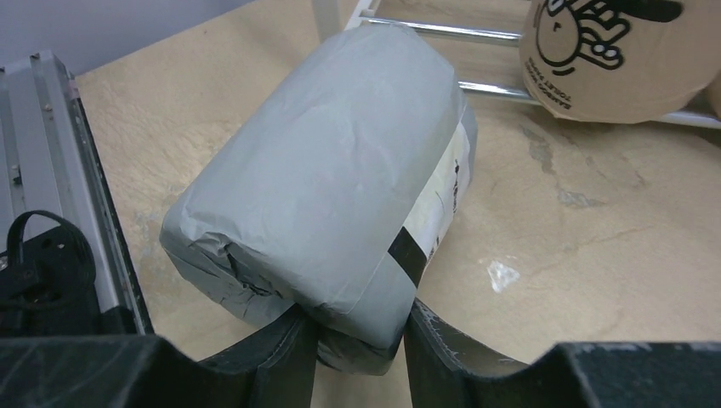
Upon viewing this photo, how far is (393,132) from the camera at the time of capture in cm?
12.6

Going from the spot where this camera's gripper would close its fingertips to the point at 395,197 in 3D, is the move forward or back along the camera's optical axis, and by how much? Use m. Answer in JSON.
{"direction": "back", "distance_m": 0.024}

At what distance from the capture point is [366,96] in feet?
0.42

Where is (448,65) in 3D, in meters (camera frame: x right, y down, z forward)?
(0.033, -0.058, 0.148)

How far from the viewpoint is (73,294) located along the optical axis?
8.19 inches

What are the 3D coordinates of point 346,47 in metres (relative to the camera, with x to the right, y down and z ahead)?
(-0.008, -0.062, 0.140)

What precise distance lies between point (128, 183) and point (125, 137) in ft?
0.15

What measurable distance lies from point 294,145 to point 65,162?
0.815ft

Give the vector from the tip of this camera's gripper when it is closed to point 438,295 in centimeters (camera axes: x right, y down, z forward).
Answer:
(4.2, 1.2, 5.7)

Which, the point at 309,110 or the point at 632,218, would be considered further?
the point at 632,218

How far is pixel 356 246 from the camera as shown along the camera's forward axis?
4.34 inches

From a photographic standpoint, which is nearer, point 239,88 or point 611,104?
point 611,104

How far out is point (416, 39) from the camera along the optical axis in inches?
5.78

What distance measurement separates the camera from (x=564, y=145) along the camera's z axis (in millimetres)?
245

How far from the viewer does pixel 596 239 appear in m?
0.21

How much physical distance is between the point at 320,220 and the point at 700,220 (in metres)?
0.23

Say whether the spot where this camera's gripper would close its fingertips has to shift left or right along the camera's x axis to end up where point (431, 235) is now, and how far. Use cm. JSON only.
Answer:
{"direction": "right", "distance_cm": 2.6}

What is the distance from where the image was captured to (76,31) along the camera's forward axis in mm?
324

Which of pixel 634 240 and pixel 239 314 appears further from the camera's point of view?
pixel 634 240

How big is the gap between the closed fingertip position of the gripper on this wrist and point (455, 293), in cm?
7.7

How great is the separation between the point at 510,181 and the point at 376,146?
0.14 meters

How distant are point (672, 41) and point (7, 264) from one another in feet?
1.19

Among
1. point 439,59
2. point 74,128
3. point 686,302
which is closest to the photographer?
point 439,59

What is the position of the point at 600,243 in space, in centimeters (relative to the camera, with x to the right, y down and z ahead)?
(13.4, 2.0, 21.0)

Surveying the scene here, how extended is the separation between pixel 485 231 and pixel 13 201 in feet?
1.03

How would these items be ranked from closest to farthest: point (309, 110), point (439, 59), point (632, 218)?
point (309, 110)
point (439, 59)
point (632, 218)

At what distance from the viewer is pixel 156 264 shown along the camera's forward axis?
0.737ft
